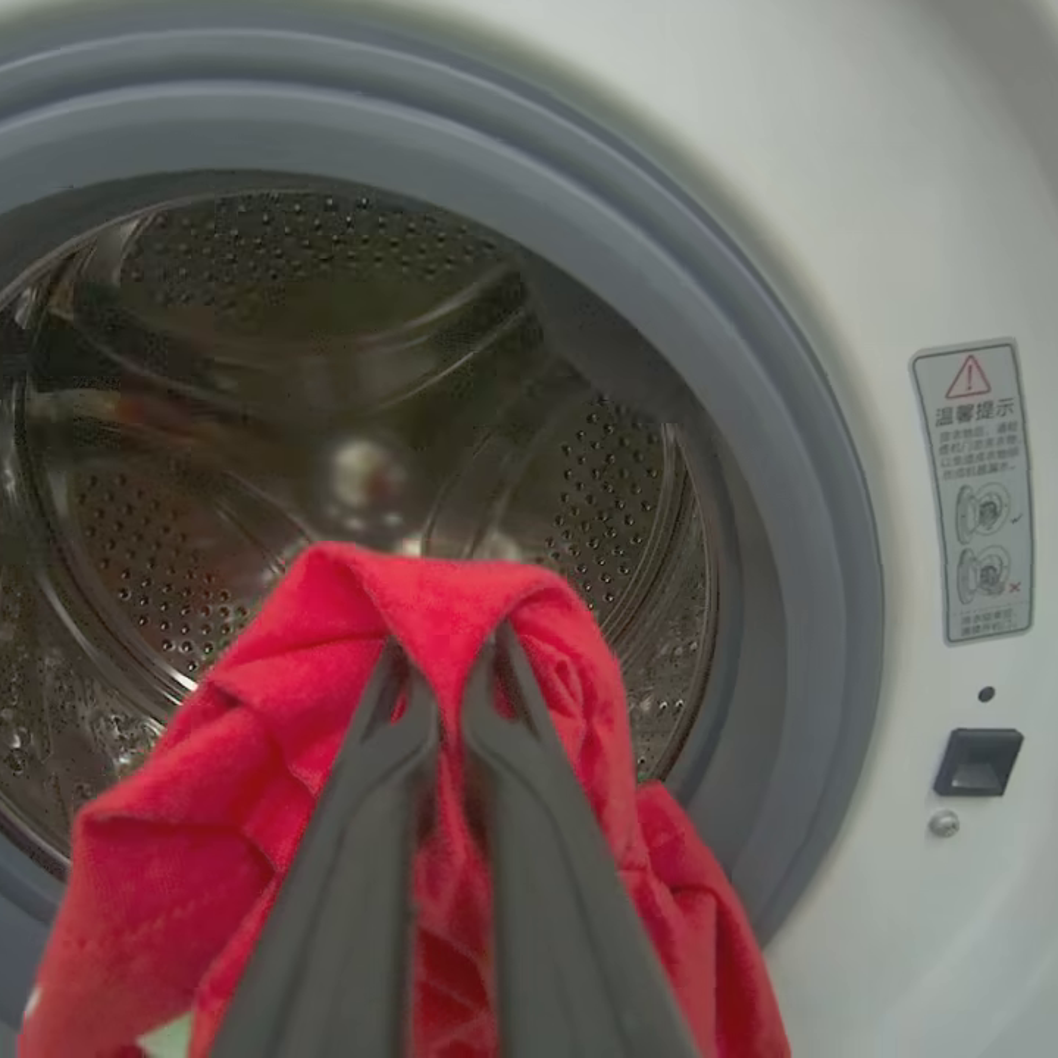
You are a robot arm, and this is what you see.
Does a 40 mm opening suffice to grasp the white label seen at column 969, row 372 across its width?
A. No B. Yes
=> B.
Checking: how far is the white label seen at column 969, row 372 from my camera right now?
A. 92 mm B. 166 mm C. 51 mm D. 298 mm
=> B.
